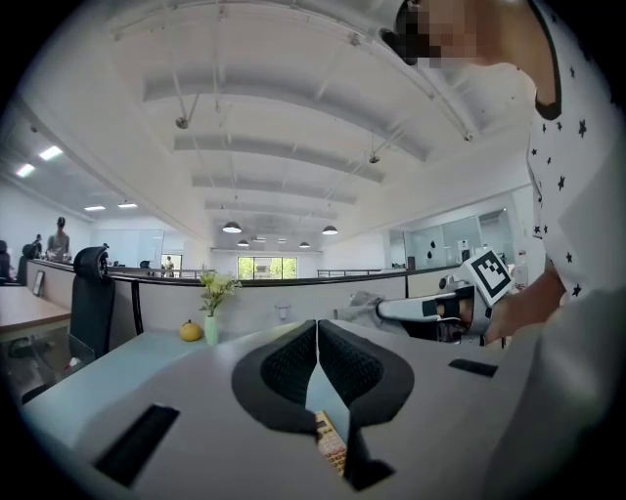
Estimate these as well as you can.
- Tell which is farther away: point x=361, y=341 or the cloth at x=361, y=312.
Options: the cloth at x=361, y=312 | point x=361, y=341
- the cloth at x=361, y=312
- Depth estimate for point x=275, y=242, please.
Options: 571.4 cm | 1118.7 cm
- 571.4 cm
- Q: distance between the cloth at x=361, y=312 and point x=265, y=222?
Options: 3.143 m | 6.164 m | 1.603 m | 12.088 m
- 6.164 m
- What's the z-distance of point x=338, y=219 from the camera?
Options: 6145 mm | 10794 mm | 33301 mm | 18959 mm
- 6145 mm
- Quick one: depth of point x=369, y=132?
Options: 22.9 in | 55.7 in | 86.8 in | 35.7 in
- 86.8 in
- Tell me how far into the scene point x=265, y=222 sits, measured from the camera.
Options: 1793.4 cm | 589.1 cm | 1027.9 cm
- 589.1 cm
